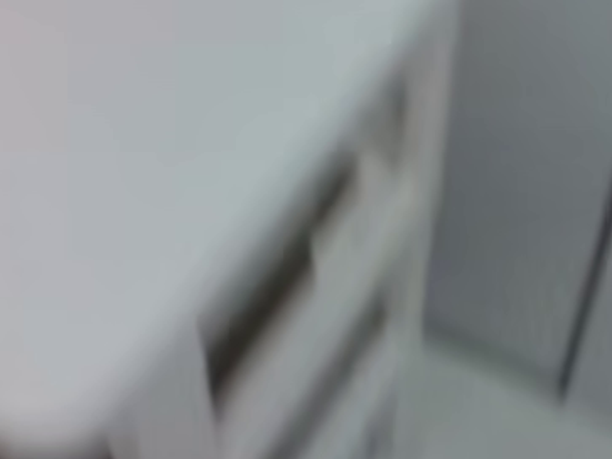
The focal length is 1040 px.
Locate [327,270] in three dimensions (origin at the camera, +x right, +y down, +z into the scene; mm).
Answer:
(8, 15, 368)

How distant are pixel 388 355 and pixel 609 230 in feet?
0.417

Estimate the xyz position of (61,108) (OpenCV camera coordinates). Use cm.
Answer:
(-6.7, -3.3, 28.6)

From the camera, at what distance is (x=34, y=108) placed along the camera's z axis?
284mm

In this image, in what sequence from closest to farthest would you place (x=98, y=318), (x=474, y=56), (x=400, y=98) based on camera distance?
(x=98, y=318)
(x=400, y=98)
(x=474, y=56)

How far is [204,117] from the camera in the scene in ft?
0.950

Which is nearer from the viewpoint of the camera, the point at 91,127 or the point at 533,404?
the point at 91,127

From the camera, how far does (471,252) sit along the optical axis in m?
0.555

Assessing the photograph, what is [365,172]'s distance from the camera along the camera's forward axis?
38.0 centimetres

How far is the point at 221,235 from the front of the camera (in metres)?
0.266

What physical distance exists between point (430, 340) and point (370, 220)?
224 millimetres

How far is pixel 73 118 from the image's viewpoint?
0.931 ft

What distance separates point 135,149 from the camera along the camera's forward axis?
0.917 feet

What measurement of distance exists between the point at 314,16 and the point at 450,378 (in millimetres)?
306

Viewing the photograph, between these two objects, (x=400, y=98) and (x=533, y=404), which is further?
(x=533, y=404)

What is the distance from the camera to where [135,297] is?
0.824 feet

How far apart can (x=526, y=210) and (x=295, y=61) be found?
0.243m

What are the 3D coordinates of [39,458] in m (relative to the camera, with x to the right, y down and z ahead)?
(-0.059, 0.051, 0.231)

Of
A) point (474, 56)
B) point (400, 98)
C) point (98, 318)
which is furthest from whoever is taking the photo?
point (474, 56)

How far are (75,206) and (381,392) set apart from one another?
22.9cm

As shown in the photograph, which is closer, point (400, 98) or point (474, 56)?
point (400, 98)

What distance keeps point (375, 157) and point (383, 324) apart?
98mm

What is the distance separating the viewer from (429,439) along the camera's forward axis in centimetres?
55.4
